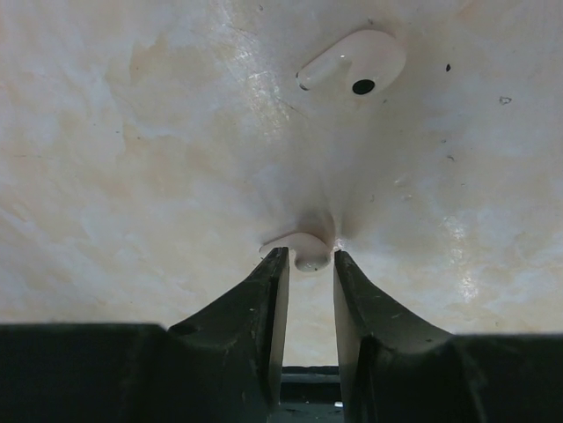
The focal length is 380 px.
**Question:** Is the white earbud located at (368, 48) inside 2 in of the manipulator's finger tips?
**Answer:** no

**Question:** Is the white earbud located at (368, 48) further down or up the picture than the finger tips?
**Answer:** up

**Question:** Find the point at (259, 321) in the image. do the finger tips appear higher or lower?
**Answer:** higher

